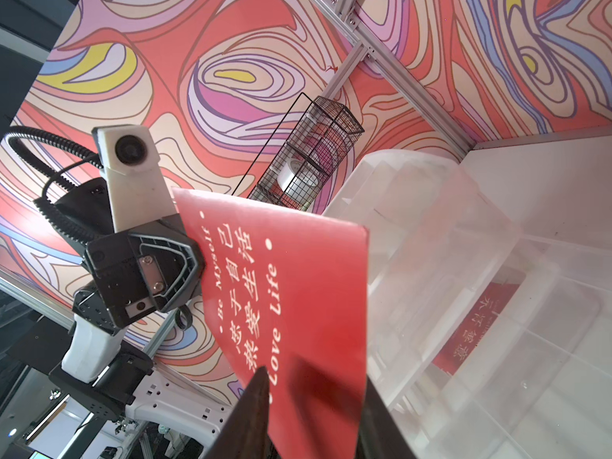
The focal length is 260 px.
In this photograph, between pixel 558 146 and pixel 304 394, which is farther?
pixel 558 146

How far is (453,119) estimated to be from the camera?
69.8 cm

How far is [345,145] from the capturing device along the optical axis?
2.323 ft

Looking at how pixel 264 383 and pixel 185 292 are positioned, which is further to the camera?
pixel 185 292

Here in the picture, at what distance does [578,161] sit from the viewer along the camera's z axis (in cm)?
40.2

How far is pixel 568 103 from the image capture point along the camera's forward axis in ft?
1.45

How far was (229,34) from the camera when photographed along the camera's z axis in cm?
64.5

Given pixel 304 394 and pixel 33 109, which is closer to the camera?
pixel 304 394

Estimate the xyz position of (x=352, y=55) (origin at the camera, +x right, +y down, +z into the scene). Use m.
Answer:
(0.117, -0.403, 0.652)

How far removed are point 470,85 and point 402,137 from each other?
19.1 cm

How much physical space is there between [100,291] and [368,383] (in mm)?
218

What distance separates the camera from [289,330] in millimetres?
93

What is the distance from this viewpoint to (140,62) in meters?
0.64

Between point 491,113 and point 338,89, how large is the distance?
357 mm

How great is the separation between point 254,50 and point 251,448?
2.505 ft

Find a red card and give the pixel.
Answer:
(475,319)

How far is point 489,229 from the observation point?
0.25 meters

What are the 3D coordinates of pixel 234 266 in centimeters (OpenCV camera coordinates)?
(-3.5, 1.7, 13.0)
